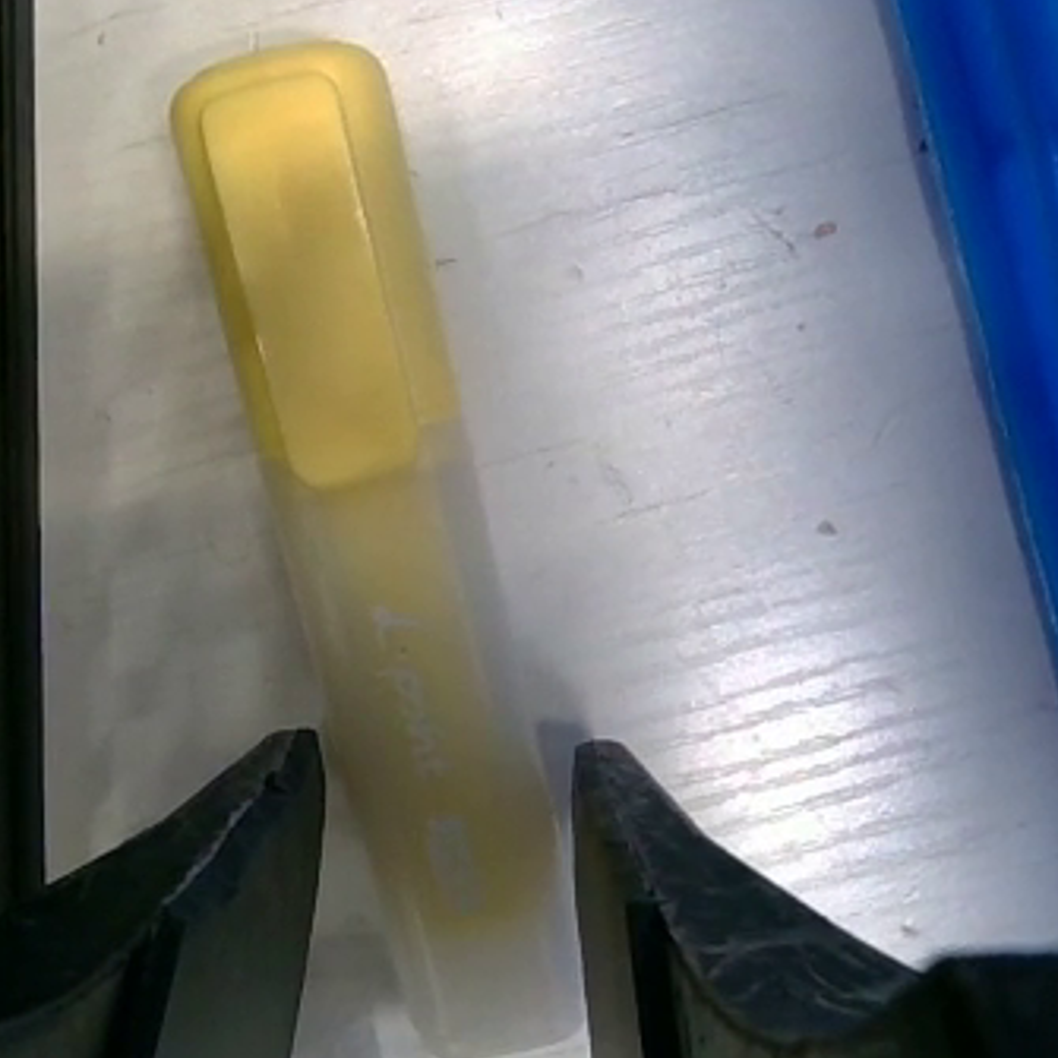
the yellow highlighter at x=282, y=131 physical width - 2.2 centimetres
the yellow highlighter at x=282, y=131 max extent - 11.8 centimetres
